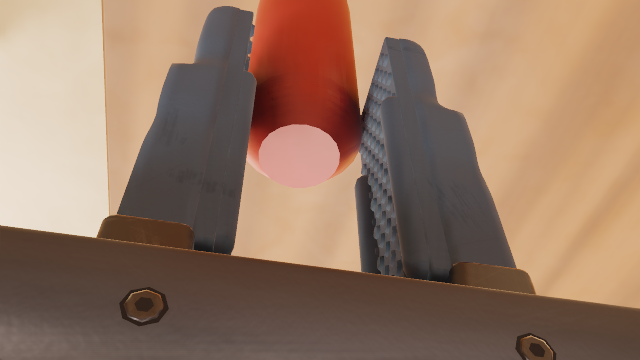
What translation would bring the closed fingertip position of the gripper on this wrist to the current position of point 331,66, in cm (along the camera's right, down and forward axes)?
(0.6, -0.2, 0.1)

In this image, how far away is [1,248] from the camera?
63 millimetres

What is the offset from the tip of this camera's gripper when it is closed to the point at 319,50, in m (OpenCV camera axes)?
(0.003, -0.007, 0.005)

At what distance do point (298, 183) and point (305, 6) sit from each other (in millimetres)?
57

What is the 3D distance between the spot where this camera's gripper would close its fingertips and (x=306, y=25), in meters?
0.02

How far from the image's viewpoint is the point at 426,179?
0.10 m

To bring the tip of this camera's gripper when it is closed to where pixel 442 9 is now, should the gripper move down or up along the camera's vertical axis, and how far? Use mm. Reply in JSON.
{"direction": "up", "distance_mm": 50}

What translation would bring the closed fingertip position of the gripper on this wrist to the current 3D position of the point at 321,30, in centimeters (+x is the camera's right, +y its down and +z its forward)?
(0.3, -1.4, 1.4)

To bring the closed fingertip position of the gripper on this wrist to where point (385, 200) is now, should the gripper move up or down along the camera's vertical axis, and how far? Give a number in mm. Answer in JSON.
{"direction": "down", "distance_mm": 31}

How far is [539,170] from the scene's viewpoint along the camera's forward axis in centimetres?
32.9

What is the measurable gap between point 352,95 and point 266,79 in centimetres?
2.2

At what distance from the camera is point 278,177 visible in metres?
0.15

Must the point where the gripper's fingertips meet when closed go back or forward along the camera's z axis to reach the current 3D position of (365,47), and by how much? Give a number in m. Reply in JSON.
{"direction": "forward", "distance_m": 0.128}

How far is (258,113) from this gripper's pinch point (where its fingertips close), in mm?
18

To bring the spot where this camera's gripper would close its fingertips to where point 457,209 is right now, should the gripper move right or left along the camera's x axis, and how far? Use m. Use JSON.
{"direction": "right", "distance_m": 0.025}

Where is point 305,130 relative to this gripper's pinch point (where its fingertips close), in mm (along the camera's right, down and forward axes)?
(-1, 16, -11)

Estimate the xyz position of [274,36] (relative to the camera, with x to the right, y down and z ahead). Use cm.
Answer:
(-1.3, -3.9, 16.4)

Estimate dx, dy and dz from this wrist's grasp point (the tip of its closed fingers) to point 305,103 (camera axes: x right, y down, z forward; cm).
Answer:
(-0.1, 0.9, -1.0)

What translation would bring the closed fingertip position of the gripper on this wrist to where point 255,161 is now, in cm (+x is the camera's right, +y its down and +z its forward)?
(-1.4, 2.3, -0.2)

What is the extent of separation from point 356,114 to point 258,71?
0.03m
